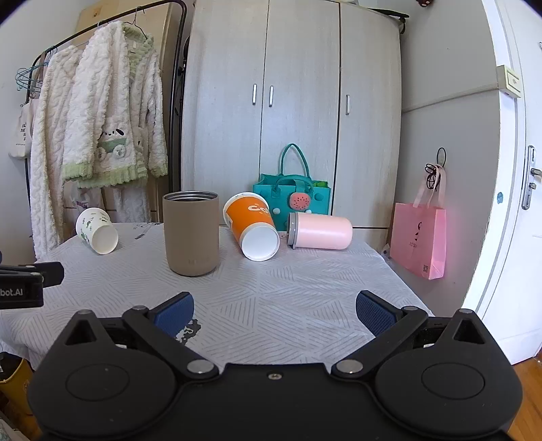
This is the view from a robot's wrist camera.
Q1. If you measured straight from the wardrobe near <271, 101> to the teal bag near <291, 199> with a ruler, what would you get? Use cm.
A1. Approximately 47.0 centimeters.

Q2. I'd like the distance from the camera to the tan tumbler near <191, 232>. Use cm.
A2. Estimated at 29.9 centimeters.

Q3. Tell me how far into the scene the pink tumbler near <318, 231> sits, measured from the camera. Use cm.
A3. Roughly 42.8 centimeters.

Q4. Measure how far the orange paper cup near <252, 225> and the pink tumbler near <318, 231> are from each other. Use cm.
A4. I'd say 12.2 centimeters.

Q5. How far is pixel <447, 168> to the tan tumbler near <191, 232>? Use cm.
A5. I'd say 96.0 centimeters.

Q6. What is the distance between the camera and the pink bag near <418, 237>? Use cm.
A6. Estimated at 88.8 centimeters.

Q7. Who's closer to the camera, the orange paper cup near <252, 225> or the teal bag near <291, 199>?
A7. the orange paper cup

